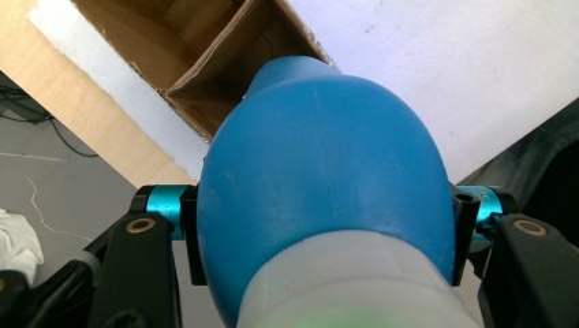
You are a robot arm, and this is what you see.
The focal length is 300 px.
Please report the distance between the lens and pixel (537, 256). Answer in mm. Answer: 64 mm
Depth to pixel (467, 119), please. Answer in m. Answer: 0.350 m
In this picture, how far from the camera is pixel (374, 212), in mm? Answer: 62 mm
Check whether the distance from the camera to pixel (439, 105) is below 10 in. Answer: No
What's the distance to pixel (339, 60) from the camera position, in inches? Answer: 13.3 in
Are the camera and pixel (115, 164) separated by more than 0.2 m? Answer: Yes
